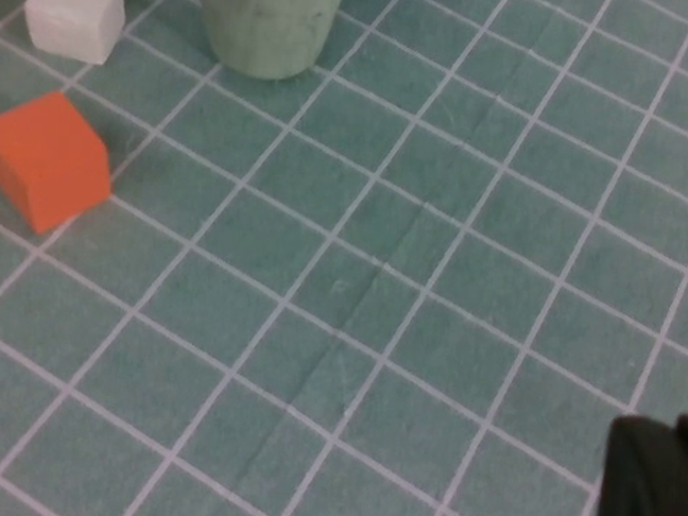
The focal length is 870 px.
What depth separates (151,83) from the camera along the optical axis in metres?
0.418

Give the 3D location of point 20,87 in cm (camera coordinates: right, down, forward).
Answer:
(-15.1, -8.0, 40.4)

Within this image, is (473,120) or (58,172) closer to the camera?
(58,172)

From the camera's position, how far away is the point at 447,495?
0.343 metres

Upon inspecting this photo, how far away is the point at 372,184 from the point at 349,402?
4.29 inches

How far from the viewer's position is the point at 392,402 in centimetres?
35.8

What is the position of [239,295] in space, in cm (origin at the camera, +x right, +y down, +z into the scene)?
(-4.5, 1.6, 37.0)

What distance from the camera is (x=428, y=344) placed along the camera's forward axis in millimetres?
374

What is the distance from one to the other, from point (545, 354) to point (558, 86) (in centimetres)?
15.7

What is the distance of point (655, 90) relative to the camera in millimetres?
473

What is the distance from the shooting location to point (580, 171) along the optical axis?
1.431ft

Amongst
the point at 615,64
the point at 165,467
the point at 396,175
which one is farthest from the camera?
the point at 615,64

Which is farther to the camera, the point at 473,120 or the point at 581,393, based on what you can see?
the point at 473,120

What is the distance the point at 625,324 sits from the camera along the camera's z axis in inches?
15.62

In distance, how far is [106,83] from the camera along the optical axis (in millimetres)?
413

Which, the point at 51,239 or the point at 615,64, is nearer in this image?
the point at 51,239

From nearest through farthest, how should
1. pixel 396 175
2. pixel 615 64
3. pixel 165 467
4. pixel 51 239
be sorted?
pixel 165 467
pixel 51 239
pixel 396 175
pixel 615 64

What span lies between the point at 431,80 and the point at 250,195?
12.0 centimetres

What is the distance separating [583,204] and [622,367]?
8.4 cm

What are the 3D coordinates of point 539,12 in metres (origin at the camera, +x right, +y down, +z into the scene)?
(0.108, -0.137, 0.488)

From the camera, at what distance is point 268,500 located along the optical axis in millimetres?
330

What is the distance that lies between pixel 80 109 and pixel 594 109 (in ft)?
0.850

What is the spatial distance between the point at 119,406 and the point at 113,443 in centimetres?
1.4
